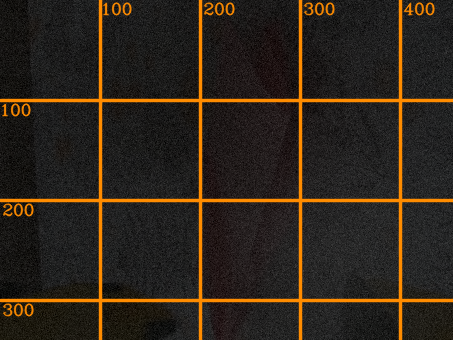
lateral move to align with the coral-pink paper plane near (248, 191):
Right: 16 mm
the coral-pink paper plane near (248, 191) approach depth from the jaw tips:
158 mm
